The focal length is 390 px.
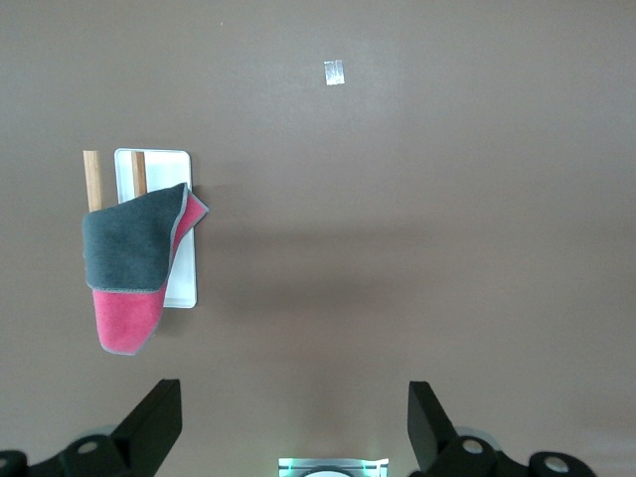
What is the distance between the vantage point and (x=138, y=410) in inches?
4.89

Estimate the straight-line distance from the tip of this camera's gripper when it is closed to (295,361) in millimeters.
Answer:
480

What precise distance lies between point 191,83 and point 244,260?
0.849ft

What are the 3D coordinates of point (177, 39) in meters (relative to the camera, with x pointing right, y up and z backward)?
(-0.191, 0.271, -0.508)

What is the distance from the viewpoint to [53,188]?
55.4cm

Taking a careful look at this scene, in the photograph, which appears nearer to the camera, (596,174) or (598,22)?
(598,22)

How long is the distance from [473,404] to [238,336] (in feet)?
1.353

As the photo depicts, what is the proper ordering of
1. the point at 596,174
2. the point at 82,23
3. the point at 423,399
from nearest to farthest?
the point at 423,399 → the point at 82,23 → the point at 596,174

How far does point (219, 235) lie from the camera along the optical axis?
1.881ft

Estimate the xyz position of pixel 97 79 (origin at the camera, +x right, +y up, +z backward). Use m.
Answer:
(-0.303, 0.223, -0.519)

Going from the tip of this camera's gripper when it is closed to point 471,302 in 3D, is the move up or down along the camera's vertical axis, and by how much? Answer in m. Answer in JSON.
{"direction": "down", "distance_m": 0.032}

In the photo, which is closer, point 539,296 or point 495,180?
point 495,180

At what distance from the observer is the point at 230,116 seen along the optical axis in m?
0.533

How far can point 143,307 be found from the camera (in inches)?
19.07

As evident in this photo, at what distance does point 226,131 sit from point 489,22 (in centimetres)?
38.3

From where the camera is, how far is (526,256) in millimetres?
585

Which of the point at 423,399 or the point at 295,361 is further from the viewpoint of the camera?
the point at 295,361

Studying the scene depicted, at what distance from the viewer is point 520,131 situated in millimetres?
540

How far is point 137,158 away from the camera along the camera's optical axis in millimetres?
448

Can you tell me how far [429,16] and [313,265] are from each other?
14.84 inches

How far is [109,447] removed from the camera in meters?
0.104

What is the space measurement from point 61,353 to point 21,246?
0.181 m

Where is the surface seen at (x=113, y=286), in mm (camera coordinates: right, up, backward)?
(-247, -52, -455)

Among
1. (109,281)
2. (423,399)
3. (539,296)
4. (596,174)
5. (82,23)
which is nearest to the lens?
(423,399)

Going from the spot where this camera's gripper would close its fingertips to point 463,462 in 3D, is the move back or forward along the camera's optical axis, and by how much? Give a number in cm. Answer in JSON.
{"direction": "back", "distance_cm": 6.7}

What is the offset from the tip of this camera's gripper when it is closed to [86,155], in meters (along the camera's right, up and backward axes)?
(-0.246, 0.158, -0.253)

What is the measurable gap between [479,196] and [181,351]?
0.522 m
